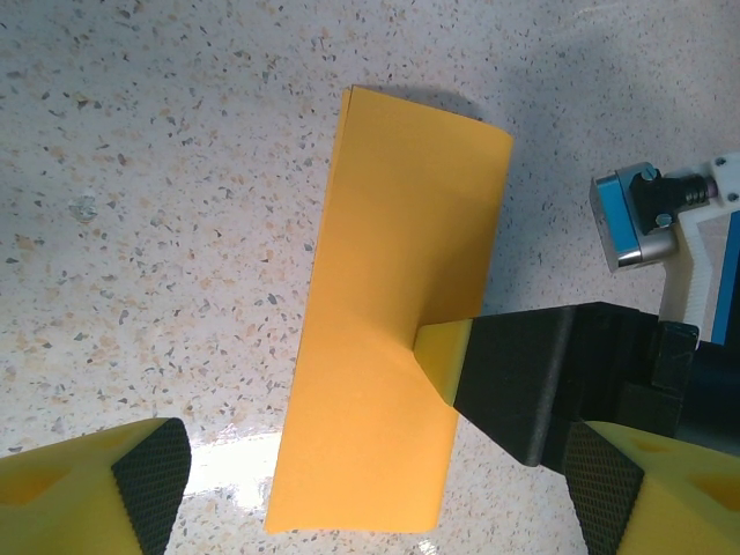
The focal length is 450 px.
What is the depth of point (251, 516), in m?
0.189
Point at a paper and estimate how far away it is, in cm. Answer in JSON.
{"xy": [414, 191], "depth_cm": 21.1}
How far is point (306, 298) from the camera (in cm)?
19.3
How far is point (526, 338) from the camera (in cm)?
16.2
